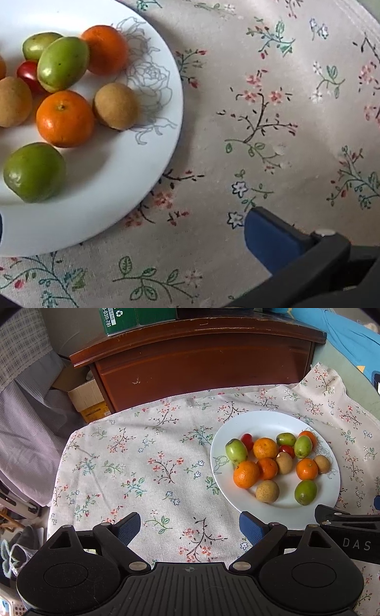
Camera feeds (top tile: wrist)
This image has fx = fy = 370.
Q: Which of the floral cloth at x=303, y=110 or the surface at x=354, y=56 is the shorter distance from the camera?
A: the surface at x=354, y=56
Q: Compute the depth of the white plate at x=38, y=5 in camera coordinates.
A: 248 millimeters
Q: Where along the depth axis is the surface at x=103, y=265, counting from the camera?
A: 185 millimeters
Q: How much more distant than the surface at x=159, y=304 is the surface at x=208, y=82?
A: 73 millimeters
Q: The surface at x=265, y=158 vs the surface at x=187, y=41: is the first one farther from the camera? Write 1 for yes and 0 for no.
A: 0
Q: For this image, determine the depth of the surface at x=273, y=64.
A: 274 millimeters
